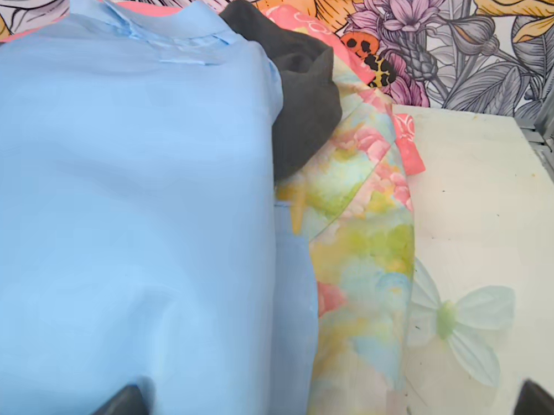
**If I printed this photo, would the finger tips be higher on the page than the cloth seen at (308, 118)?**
No.

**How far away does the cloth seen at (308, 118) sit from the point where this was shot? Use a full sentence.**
The camera sees the cloth seen at (308, 118) at a depth of 21.8 cm.

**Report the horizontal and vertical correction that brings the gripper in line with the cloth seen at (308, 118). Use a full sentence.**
In the plane perpendicular to the gripper's axis, the tool must move to align with the cloth seen at (308, 118) by 1.0 cm left and 2.5 cm up.

